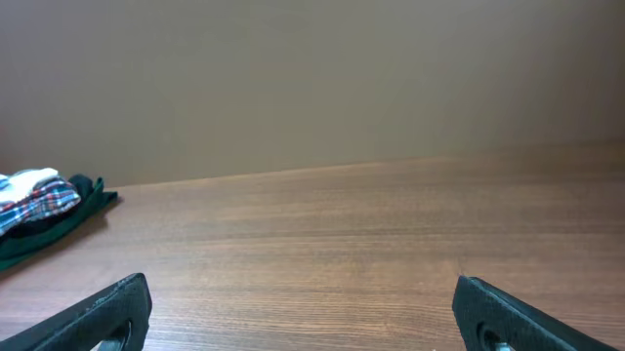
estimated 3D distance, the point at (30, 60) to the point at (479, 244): 88.6 centimeters
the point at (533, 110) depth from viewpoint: 53.5 centimeters
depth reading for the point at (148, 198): 66.4 centimeters
